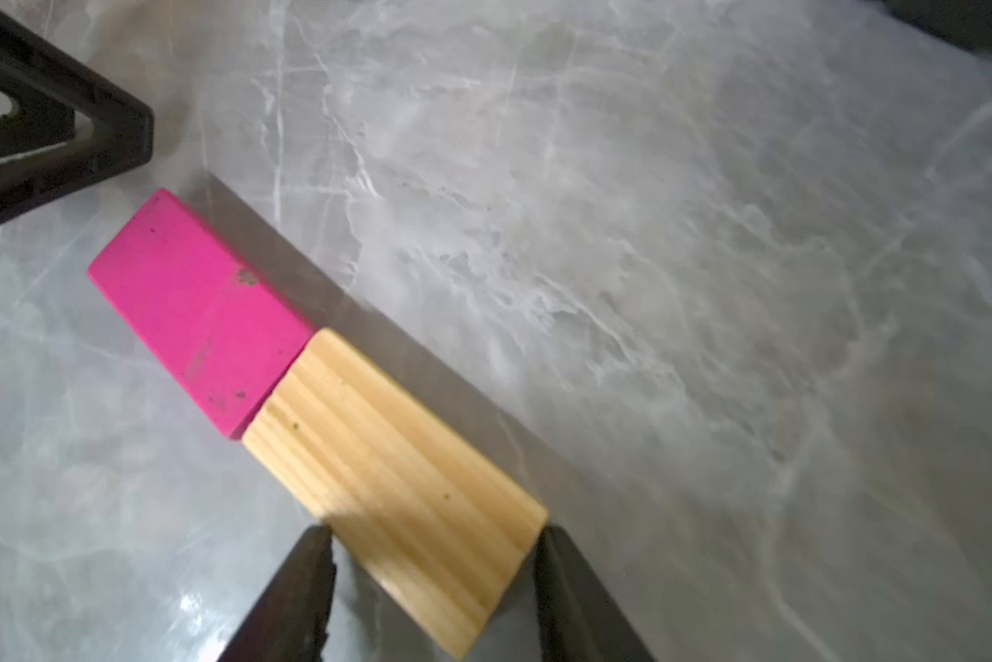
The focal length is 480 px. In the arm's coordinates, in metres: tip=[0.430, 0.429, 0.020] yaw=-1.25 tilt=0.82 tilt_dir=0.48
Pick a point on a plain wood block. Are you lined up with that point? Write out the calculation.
Plain wood block: pixel (397, 476)
Going straight down, the gripper lands at: (437, 554)
Gap right in the picture ≈ -0.006 m
Gap up in the picture ≈ 0.014 m
Picture right, in the arm's axes = (cos(yaw), sin(yaw)) = (cos(-1.25), sin(-1.25)) = (0.315, -0.949)
Picture up, in the arm's axes = (-sin(yaw), cos(yaw)) = (0.949, 0.315)
Move = gap right · picture right + gap up · picture up = -0.006 · (0.315, -0.949) + 0.014 · (0.949, 0.315) = (0.011, 0.010) m
New position = tip + move = (0.430, 0.429) + (0.011, 0.010) = (0.441, 0.439) m
Distance to move = √(0.011² + 0.010²) = 0.015 m
Lined up (within 0.02 m)? 0.015 < 0.02, so yes
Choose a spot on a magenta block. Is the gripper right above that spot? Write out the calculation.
Magenta block: pixel (200, 307)
Going straight down, the gripper lands at: (437, 554)
Gap right in the picture ≈ -0.055 m
Gap up in the picture ≈ 0.047 m
Picture right, in the arm's axes = (cos(yaw), sin(yaw)) = (cos(-1.25), sin(-1.25)) = (0.315, -0.949)
Picture up, in the arm's axes = (-sin(yaw), cos(yaw)) = (0.949, 0.315)
Move = gap right · picture right + gap up · picture up = -0.055 · (0.315, -0.949) + 0.047 · (0.949, 0.315) = (0.027, 0.067) m
New position = tip + move = (0.430, 0.429) + (0.027, 0.067) = (0.457, 0.496) m
Distance to move = √(0.027² + 0.067²) = 0.072 m
Lined up (within 0.02 m)? 0.072 ≥ 0.02, so no
